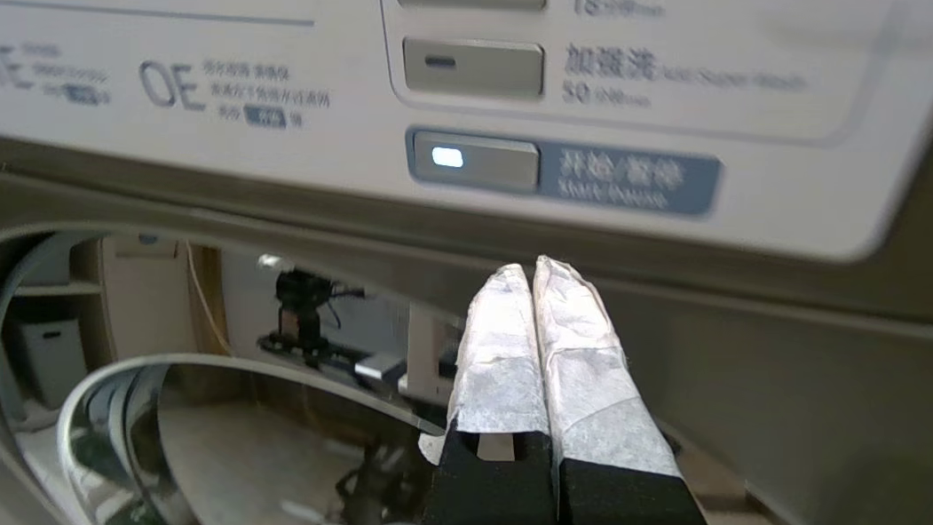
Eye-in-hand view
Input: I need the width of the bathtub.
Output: No bathtub in this image
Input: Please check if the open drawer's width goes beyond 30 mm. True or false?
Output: Not in frame
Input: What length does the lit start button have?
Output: 30 mm
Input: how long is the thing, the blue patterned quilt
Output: Not visible
